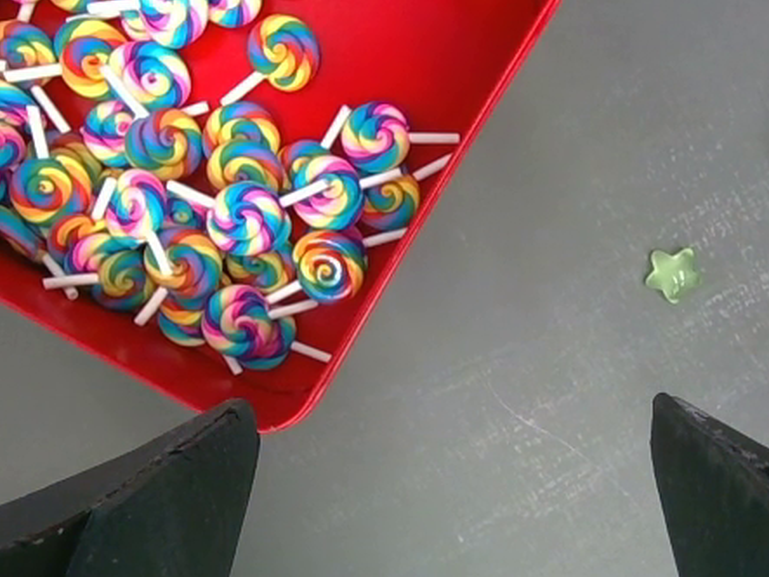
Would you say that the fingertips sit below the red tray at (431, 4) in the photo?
Yes.

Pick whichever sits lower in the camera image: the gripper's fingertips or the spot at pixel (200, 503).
The spot at pixel (200, 503) is lower in the camera image.

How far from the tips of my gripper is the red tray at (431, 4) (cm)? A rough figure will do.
Looks like 17 cm.

